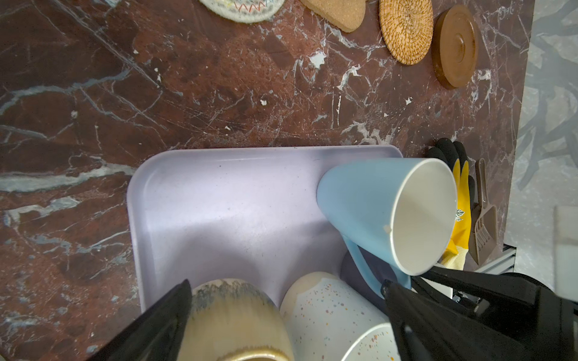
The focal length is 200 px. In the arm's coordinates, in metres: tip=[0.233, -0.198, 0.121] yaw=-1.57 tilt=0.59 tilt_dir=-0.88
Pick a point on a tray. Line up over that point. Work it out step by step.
Tray: at (225, 217)
Where the gripper would land: (232, 226)
Gap right in the picture ≈ -0.006 m
Gap up in the picture ≈ 0.008 m
Picture right, in the arm's axes = (cos(yaw), sin(yaw)) = (cos(-1.57), sin(-1.57)) = (0.001, -1.000)
Picture up, in the arm's axes = (-sin(yaw), cos(yaw)) = (1.000, 0.001)
Move = gap right * picture right + gap up * picture up = -0.006 * (0.001, -1.000) + 0.008 * (1.000, 0.001) = (0.008, 0.006) m
New position = tip + move = (0.233, -0.198) + (0.008, 0.006) = (0.241, -0.192) m
Length of the move = sqrt(0.008^2 + 0.006^2) = 0.010 m
Lined up already (within 0.02 m)? 0.010 < 0.02, so yes
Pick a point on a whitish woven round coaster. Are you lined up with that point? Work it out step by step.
Whitish woven round coaster: at (406, 16)
Where the gripper would land: (232, 226)
Gap right in the picture ≈ 0.227 m
Gap up in the picture ≈ 0.229 m
Picture right, in the arm's axes = (cos(yaw), sin(yaw)) = (cos(-1.57), sin(-1.57)) = (0.001, -1.000)
Picture up, in the arm's axes = (-sin(yaw), cos(yaw)) = (1.000, 0.001)
Move = gap right * picture right + gap up * picture up = 0.227 * (0.001, -1.000) + 0.229 * (1.000, 0.001) = (0.229, -0.227) m
New position = tip + move = (0.233, -0.198) + (0.229, -0.227) = (0.462, -0.425) m
Length of the move = sqrt(0.229^2 + (-0.227)^2) = 0.322 m
Lined up (within 0.02 m)? 0.322 >= 0.02, so no
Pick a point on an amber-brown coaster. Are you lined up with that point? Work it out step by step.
Amber-brown coaster: at (454, 43)
Where the gripper would land: (232, 226)
Gap right in the picture ≈ 0.341 m
Gap up in the picture ≈ 0.222 m
Picture right, in the arm's axes = (cos(yaw), sin(yaw)) = (cos(-1.57), sin(-1.57)) = (0.001, -1.000)
Picture up, in the arm's axes = (-sin(yaw), cos(yaw)) = (1.000, 0.001)
Move = gap right * picture right + gap up * picture up = 0.341 * (0.001, -1.000) + 0.222 * (1.000, 0.001) = (0.222, -0.341) m
New position = tip + move = (0.233, -0.198) + (0.222, -0.341) = (0.455, -0.539) m
Length of the move = sqrt(0.222^2 + (-0.341)^2) = 0.407 m
Lined up (within 0.02 m)? 0.407 >= 0.02, so no
